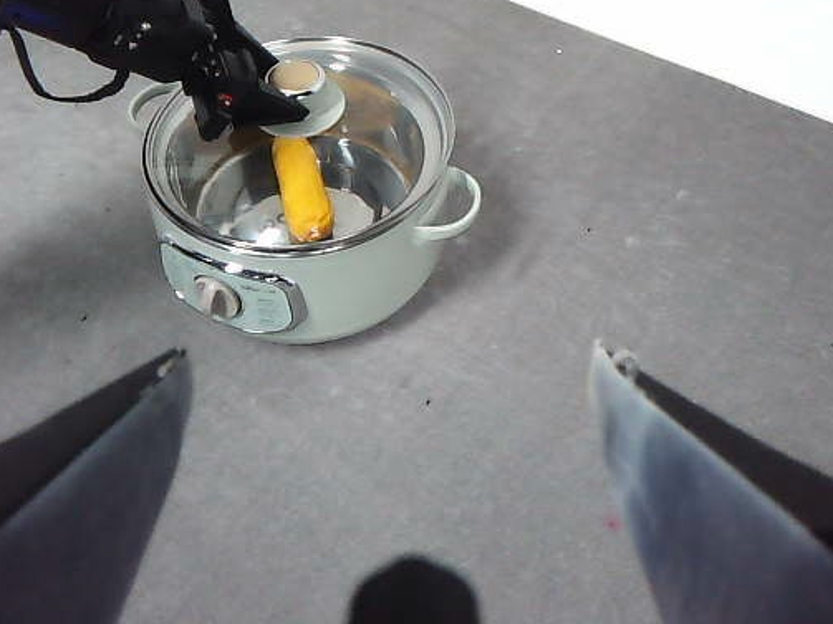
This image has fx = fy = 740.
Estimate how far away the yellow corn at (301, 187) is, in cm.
60.2
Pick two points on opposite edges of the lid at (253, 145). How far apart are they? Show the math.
Physical size ≈ 23.7 cm
Edge pixels: (144, 145), (451, 145)
Size in the image = 451 − 144 = 307 px
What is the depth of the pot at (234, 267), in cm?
55.6
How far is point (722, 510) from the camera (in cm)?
9.2
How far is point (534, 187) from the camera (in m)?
0.736
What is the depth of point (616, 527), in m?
0.532
